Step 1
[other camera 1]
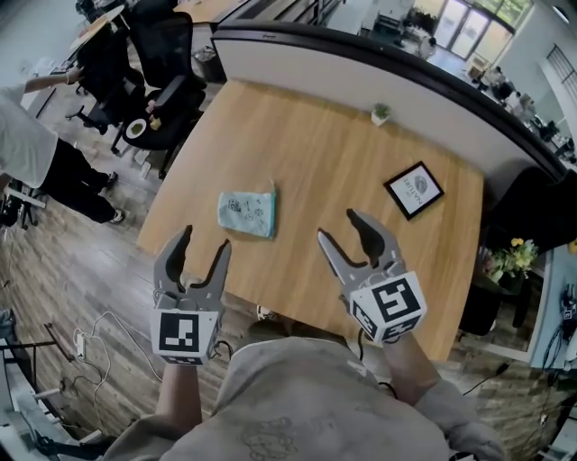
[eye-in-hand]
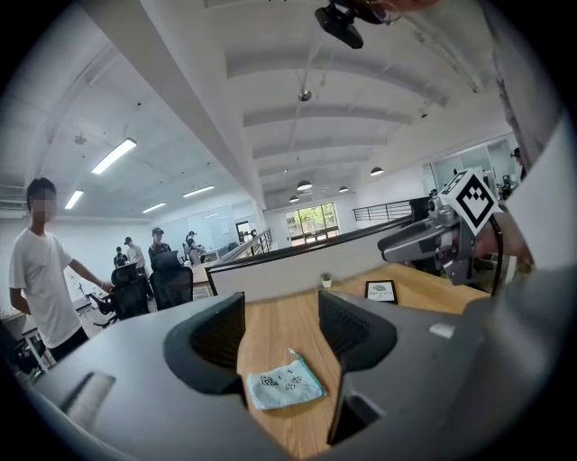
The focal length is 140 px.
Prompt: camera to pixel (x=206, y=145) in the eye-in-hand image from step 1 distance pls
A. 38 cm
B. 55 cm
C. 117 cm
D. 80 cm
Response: C. 117 cm

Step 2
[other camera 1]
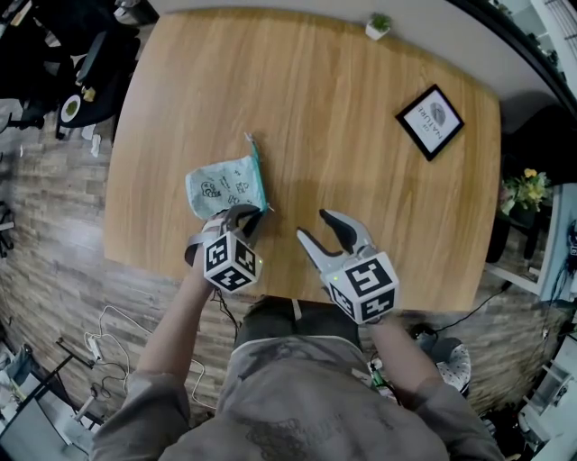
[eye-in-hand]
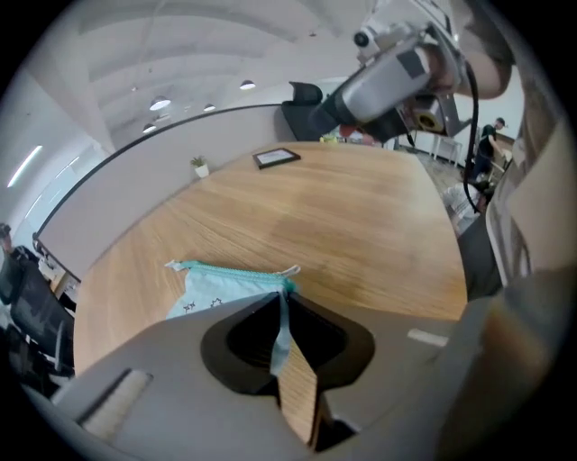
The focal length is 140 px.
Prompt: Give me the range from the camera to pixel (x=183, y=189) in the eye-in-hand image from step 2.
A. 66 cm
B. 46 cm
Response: B. 46 cm

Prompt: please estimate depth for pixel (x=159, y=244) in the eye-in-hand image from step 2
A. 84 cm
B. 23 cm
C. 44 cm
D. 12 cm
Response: B. 23 cm

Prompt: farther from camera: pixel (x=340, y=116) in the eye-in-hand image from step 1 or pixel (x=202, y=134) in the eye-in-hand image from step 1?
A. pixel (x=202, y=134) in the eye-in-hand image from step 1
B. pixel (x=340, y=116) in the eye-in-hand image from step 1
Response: B. pixel (x=340, y=116) in the eye-in-hand image from step 1

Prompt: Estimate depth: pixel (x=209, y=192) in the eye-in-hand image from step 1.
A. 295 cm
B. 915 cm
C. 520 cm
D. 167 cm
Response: C. 520 cm

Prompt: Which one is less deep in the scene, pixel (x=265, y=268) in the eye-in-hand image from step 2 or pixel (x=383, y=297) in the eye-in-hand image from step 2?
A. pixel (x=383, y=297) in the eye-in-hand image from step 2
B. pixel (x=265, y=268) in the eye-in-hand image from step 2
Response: A. pixel (x=383, y=297) in the eye-in-hand image from step 2

